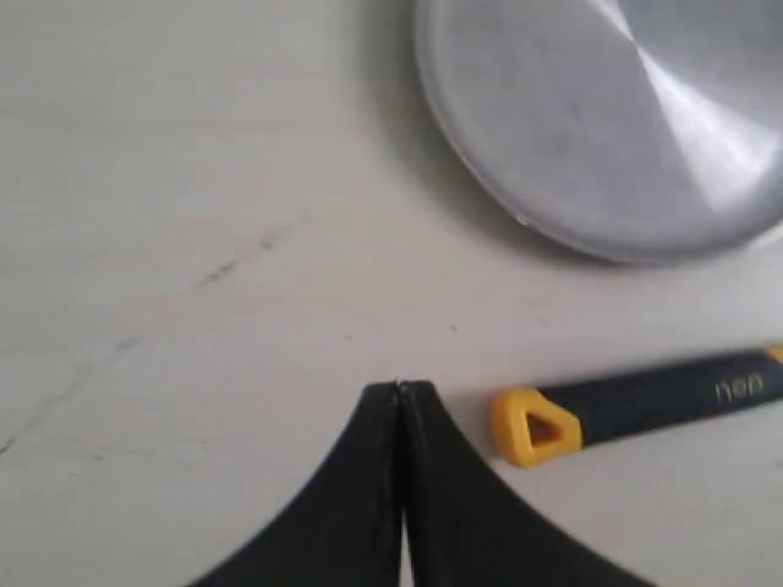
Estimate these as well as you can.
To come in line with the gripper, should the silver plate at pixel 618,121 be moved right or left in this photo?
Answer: left
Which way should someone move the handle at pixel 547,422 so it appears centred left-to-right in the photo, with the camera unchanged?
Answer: left
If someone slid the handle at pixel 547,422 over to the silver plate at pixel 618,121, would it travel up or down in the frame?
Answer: up
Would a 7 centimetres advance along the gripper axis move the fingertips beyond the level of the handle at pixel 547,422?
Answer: no
